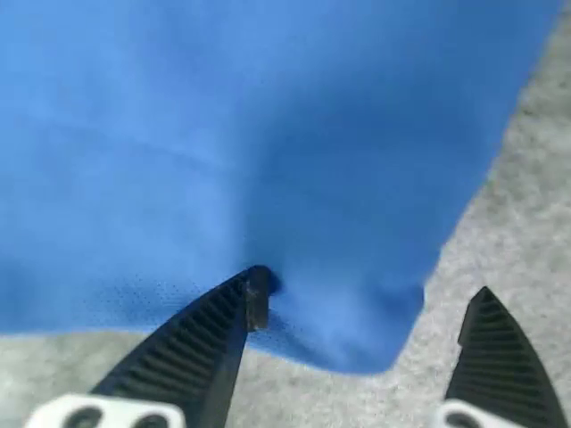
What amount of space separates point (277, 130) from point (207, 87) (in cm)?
2.3

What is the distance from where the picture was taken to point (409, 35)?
0.106 m

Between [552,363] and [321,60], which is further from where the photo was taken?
[552,363]

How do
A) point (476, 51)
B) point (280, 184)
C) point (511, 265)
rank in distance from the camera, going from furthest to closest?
1. point (511, 265)
2. point (280, 184)
3. point (476, 51)

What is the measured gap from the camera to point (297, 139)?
0.401 feet

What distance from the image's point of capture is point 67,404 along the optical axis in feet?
0.230

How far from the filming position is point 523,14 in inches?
4.22

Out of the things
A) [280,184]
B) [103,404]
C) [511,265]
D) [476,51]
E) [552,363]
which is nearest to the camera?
[103,404]

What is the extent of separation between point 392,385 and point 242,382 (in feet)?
0.226

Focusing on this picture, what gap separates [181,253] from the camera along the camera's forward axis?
139 millimetres

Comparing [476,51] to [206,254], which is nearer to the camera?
[476,51]

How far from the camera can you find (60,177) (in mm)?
128

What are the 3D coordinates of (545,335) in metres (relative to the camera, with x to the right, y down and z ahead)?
(0.108, 0.052, 0.173)

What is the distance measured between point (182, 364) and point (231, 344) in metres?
0.017

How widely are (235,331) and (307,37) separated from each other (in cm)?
8.0

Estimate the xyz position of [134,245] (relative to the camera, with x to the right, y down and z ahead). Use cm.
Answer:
(-5.5, 1.1, 13.8)

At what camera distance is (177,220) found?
134mm

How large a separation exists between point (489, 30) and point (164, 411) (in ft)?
0.383

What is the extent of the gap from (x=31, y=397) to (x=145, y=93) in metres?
0.154

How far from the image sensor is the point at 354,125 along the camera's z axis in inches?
4.71

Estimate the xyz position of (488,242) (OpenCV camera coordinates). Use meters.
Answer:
(0.070, 0.010, 0.146)

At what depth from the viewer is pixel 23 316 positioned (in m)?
0.144
